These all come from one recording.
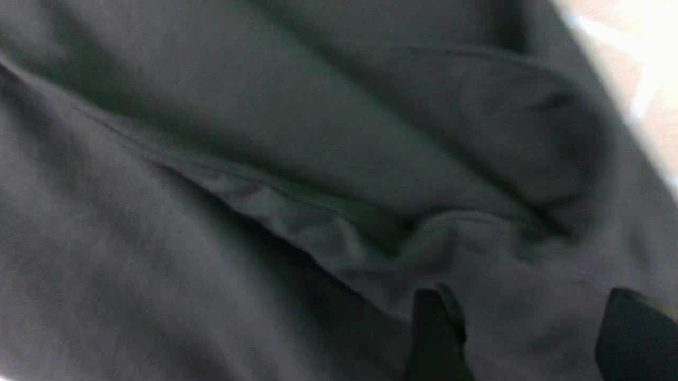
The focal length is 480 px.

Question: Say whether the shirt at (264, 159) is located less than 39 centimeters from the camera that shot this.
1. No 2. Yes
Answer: 2.

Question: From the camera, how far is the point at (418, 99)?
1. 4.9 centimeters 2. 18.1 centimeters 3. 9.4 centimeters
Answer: 2.

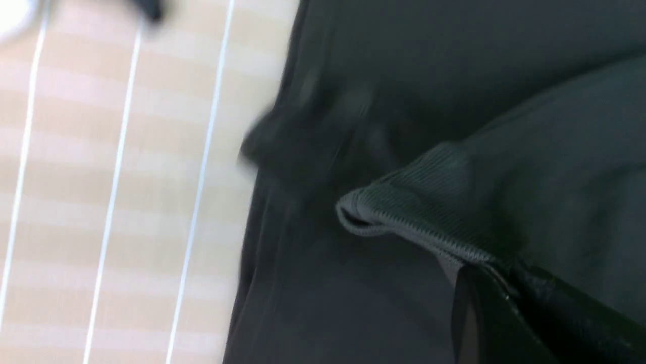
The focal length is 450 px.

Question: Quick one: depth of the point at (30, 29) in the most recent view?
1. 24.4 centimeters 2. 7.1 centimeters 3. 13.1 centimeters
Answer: 1.

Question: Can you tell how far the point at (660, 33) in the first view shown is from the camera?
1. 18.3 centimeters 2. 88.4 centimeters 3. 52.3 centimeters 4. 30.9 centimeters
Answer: 1.

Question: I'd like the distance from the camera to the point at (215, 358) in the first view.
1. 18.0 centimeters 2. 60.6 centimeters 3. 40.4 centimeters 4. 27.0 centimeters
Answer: 1.

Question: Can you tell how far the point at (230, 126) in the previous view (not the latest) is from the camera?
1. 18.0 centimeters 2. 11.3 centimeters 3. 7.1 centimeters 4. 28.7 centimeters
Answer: 1.

